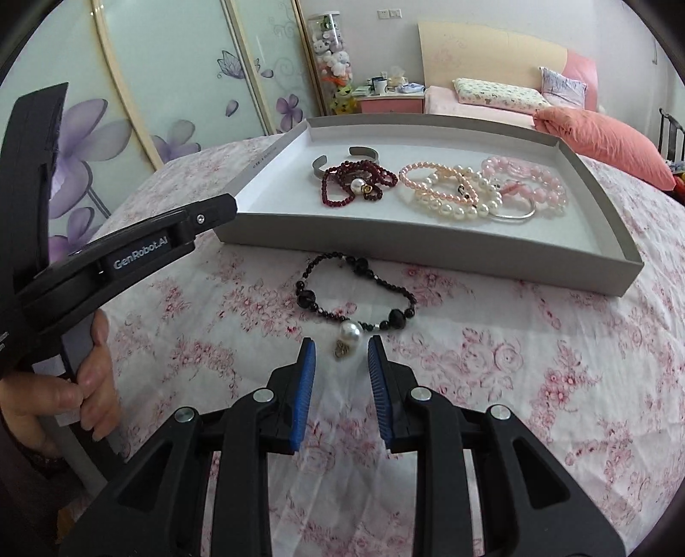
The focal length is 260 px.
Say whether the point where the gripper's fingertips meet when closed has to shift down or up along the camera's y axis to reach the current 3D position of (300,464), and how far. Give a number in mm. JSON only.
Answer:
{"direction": "down", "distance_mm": 48}

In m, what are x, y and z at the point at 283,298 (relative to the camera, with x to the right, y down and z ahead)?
(-0.036, 0.013, 0.161)

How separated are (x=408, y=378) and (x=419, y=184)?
0.15m

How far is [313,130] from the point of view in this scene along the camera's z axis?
305 millimetres

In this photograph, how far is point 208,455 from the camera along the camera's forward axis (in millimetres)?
59

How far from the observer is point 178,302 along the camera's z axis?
0.580 ft

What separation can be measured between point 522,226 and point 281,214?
6.80 inches

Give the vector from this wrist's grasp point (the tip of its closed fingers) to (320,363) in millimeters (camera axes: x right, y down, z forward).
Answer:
(-12, 7, 0)

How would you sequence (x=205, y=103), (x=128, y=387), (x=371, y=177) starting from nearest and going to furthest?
1. (x=128, y=387)
2. (x=371, y=177)
3. (x=205, y=103)

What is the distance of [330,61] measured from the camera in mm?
1443

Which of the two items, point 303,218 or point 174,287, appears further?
point 174,287

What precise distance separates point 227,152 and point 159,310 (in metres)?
0.32

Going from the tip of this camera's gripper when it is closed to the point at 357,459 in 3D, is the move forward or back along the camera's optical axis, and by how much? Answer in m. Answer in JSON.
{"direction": "back", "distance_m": 0.033}

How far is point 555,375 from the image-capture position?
9.6 cm

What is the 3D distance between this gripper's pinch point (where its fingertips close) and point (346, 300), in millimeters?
33

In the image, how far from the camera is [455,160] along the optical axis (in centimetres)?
23.1

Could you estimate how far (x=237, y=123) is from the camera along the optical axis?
1.14 meters

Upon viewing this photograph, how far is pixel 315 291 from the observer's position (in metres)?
0.16

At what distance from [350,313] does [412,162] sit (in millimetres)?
176

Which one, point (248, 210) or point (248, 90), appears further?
point (248, 90)

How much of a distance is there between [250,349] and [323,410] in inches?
2.22

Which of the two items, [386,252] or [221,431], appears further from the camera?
[386,252]

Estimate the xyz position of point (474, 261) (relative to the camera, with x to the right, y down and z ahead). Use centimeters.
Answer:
(7.5, -0.9, 13.6)

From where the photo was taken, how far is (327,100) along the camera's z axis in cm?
180.3

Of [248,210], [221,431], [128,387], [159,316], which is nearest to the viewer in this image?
[221,431]

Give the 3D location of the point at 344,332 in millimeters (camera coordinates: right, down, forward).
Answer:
(1, 27, 129)

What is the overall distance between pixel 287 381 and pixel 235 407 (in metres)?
0.02
